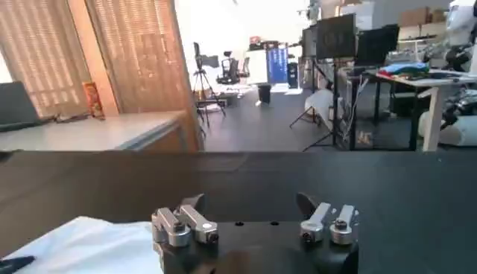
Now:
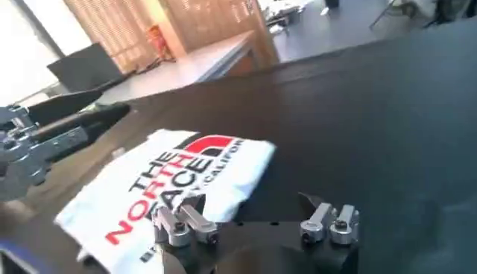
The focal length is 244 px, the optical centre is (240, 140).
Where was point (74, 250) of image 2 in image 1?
out of view
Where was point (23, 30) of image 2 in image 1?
out of view
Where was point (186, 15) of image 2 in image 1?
[127, 78]
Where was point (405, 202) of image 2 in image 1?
out of view
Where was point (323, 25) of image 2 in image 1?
[255, 115]
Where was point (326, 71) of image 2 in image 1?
[224, 168]
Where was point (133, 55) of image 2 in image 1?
[59, 99]
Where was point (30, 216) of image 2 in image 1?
out of view
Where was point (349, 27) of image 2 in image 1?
[274, 121]
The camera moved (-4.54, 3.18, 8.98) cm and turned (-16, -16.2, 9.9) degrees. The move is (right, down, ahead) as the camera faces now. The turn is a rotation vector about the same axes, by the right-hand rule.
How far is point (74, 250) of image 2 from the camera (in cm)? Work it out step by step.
In image 1: out of view, so can't triangulate
Depth ≈ 33.6 cm
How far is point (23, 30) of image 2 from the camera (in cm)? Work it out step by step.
In image 1: out of view, so can't triangulate
Depth ≈ 185.0 cm
